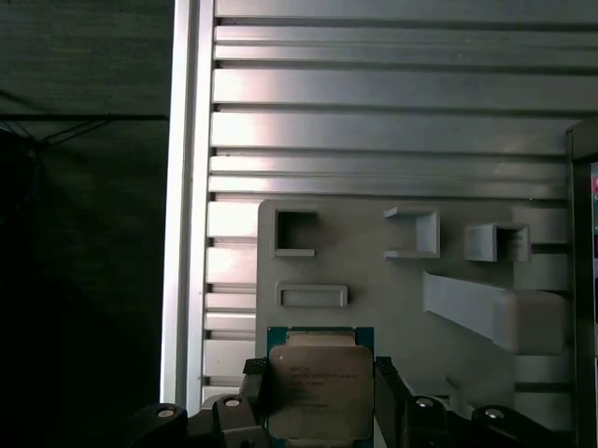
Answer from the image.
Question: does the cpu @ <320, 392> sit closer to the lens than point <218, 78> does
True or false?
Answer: true

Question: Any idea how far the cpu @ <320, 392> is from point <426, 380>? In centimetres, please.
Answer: Roughly 19.4 centimetres.

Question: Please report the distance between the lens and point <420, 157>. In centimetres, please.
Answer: Roughly 32.6 centimetres.

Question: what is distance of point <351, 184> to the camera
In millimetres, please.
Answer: Somewhere near 324 millimetres.

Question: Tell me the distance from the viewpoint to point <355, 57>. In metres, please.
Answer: 0.330 metres from the camera.

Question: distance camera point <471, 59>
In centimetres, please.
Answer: It's roughly 32.9 centimetres from the lens.

